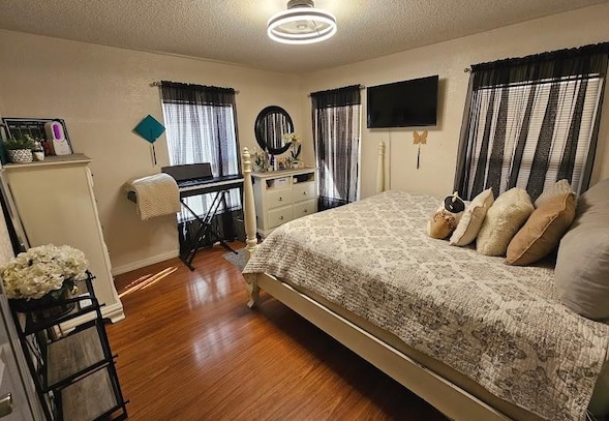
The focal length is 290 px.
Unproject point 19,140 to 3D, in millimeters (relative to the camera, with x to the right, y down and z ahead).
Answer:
(-1975, -488, 2031)

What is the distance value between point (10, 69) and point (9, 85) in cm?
12

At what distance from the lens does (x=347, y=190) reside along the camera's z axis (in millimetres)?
4157

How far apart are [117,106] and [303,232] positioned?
2392 millimetres

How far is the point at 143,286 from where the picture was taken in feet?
9.55

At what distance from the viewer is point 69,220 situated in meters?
2.08

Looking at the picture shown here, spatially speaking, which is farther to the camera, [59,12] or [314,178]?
[314,178]

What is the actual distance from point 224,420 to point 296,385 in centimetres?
42

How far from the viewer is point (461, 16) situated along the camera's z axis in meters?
2.28

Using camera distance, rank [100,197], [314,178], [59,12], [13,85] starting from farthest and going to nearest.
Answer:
1. [314,178]
2. [100,197]
3. [13,85]
4. [59,12]

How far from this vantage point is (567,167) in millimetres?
2367

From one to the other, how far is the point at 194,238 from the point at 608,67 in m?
4.23

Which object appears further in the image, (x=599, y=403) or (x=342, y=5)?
(x=342, y=5)

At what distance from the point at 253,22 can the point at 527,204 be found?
2330 mm

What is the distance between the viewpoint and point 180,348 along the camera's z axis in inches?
81.2

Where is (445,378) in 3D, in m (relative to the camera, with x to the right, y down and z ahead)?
(0.65, 0.77, 1.33)

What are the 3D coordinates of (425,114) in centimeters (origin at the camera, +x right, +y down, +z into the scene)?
(133, -105, 314)

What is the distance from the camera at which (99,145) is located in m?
2.89

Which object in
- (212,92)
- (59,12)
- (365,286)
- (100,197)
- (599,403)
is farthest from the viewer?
(212,92)

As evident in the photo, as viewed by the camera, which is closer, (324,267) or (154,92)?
(324,267)

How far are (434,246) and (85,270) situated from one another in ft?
6.53

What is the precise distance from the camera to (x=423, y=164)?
335cm

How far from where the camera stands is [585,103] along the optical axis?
2.24 m
